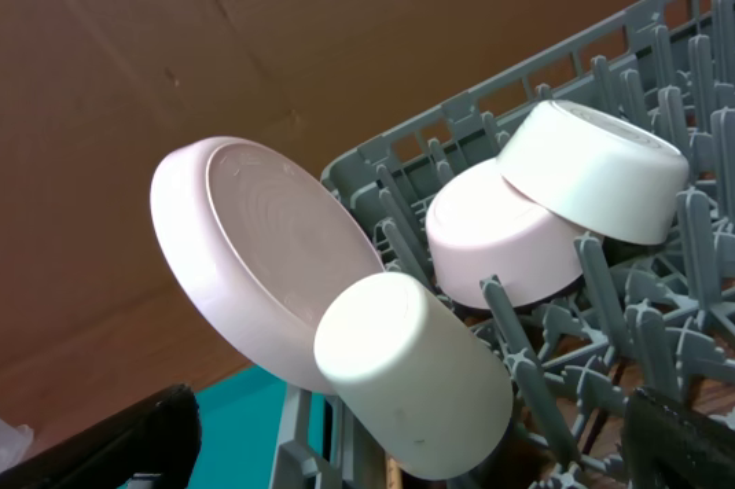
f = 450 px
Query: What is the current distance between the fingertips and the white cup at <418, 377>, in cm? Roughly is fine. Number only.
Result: 9
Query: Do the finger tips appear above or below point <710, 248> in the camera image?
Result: Below
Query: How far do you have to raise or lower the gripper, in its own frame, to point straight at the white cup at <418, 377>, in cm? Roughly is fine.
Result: down: 5
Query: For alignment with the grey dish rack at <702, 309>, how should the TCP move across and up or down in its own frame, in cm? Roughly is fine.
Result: right: 16, down: 6
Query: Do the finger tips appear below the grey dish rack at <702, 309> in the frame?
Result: Yes
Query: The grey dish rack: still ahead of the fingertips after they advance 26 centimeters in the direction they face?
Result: No
